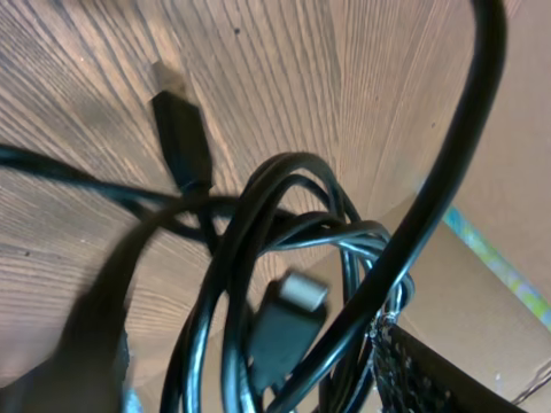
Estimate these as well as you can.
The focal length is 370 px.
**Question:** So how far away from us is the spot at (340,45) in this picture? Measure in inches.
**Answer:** Approximately 11.7in

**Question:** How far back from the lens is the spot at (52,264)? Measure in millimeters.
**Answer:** Approximately 293mm

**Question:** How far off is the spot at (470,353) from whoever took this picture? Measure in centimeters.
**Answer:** Approximately 76.7cm

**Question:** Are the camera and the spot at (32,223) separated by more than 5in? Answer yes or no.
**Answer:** Yes

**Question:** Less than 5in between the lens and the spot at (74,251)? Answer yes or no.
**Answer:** No

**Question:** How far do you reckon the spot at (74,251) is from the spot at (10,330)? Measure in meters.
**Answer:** Approximately 0.120m

